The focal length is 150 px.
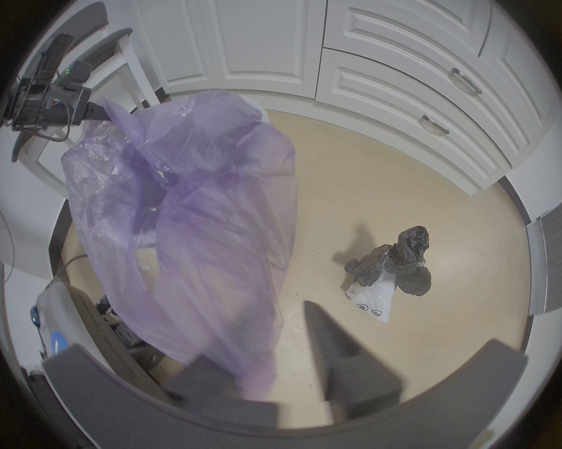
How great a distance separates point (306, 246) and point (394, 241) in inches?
9.15

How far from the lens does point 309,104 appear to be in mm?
447

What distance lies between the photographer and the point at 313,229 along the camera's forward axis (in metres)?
0.347

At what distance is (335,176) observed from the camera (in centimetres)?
40.2

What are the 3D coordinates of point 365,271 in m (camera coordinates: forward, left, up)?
(0.238, -0.149, -0.080)

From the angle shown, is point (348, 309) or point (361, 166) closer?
point (348, 309)

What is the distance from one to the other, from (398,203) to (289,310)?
412 millimetres

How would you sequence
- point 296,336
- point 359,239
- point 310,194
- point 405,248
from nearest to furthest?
point 405,248, point 296,336, point 359,239, point 310,194

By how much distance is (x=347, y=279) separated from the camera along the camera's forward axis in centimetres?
30.4

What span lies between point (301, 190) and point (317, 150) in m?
0.169

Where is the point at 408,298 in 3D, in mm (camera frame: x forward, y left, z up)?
(279, -312, -177)

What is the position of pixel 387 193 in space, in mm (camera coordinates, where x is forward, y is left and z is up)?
(381, -309, 92)

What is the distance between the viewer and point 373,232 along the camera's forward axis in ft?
1.117

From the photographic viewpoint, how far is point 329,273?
12.20 inches

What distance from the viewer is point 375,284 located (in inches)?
9.07

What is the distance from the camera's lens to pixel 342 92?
0.360m

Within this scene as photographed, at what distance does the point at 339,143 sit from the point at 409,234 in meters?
0.394

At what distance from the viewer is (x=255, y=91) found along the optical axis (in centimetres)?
46.3

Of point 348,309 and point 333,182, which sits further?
point 333,182

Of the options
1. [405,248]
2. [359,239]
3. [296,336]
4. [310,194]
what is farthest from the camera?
[310,194]

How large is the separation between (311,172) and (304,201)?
10.0 centimetres

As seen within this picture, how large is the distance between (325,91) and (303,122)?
0.450 ft

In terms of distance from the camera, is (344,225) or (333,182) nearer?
(344,225)
